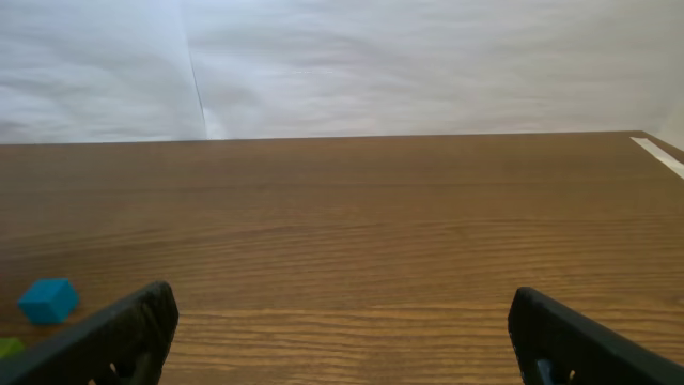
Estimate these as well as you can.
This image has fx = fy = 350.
> gap between jaw tips and the blue cube?
Options: 485 mm | 317 mm
317 mm
